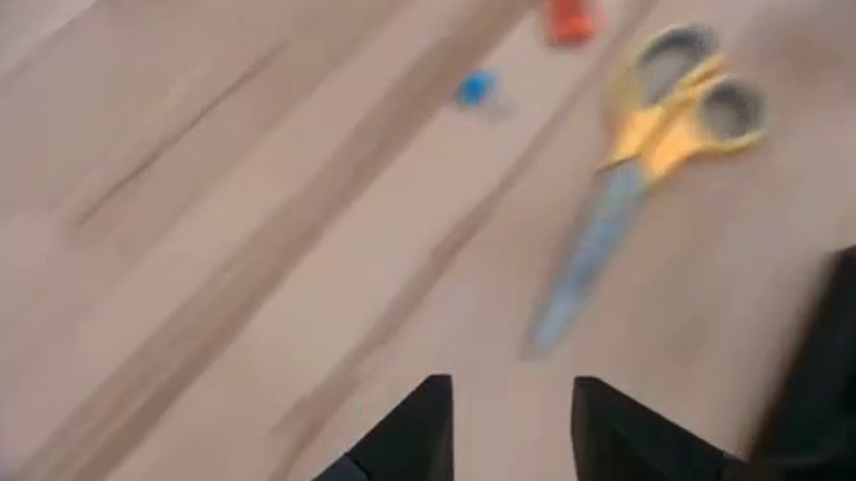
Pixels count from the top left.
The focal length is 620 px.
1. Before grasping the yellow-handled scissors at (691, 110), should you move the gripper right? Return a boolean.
True
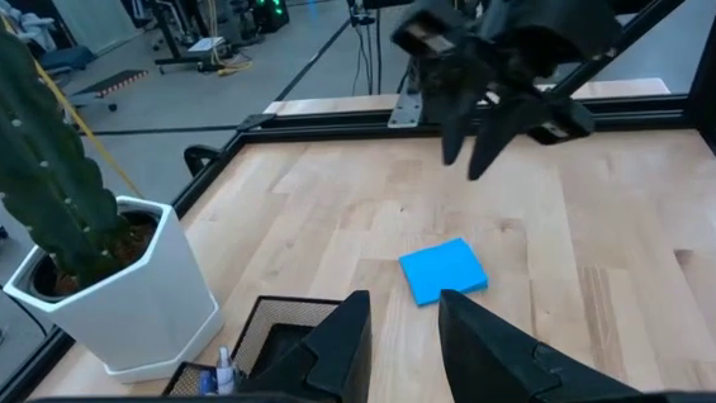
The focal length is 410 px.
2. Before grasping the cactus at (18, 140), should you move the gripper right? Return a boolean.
False
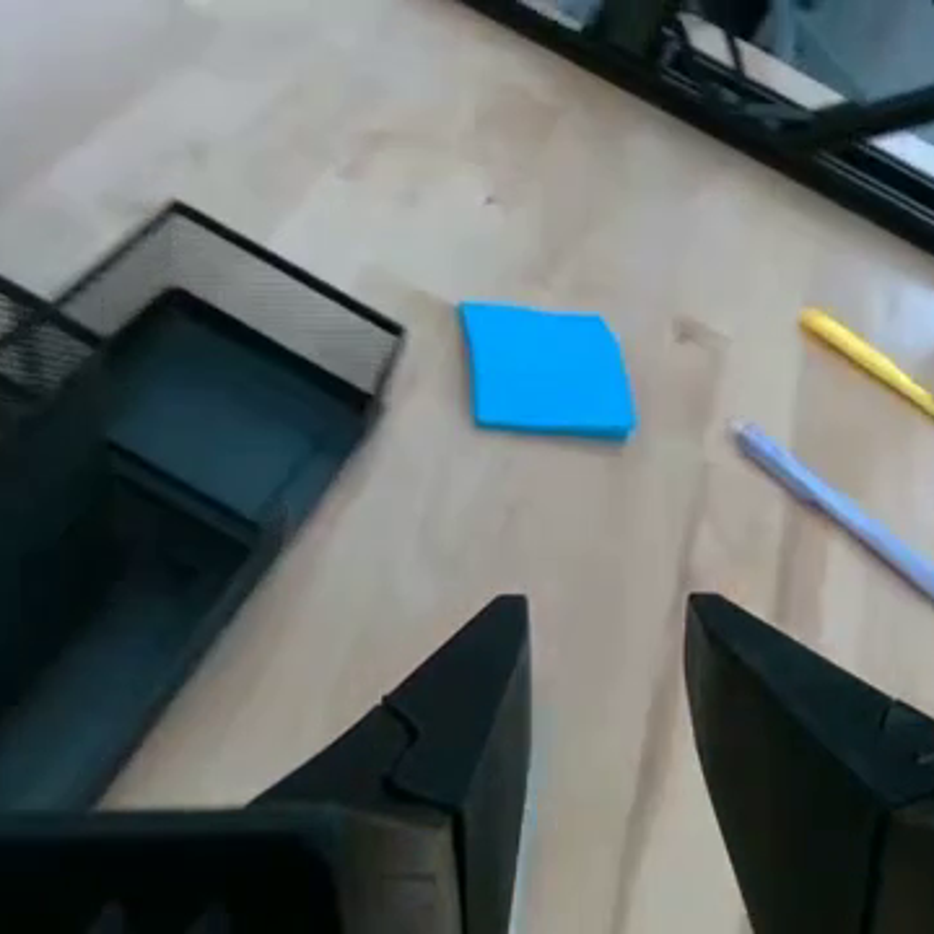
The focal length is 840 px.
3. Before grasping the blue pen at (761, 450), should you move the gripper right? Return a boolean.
True
